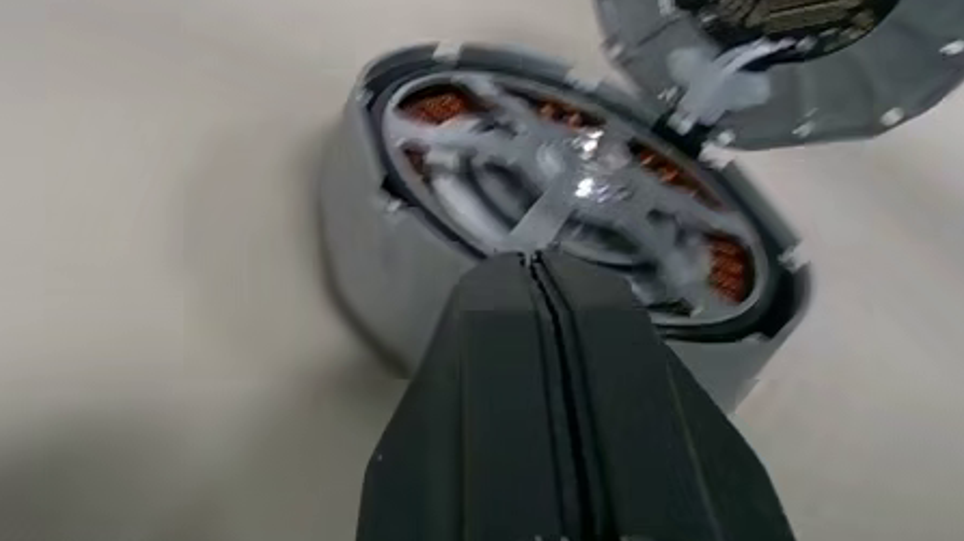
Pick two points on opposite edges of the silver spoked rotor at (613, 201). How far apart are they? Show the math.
True size ≈ 7.7 cm
Edges: (382, 121), (763, 253)
Size in pixels = √((763 - 382)² + (253 - 121)²) = 403 px
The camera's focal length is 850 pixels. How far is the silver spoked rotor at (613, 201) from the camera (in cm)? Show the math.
Depth = focal length × true size / size in pixels = 850 × 7.7 / 403 = 16.2 cm
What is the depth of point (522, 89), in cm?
18.2
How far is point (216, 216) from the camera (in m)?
0.157
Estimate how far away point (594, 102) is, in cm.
19.1
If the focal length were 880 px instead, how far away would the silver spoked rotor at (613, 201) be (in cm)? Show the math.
Depth = focal length × true size / size in pixels = 880 × 7.7 / 403 = 16.8 cm
